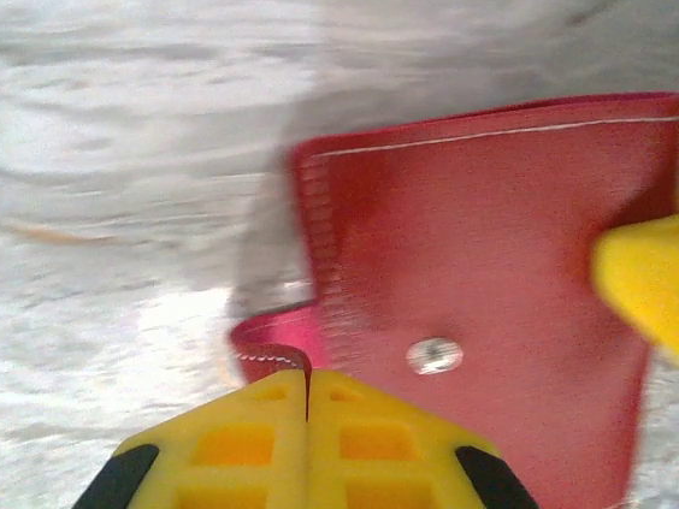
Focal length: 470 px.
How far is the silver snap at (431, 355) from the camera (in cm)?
11.1
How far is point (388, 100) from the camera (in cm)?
10.5
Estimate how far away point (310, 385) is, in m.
0.082
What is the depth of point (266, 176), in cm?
10.7
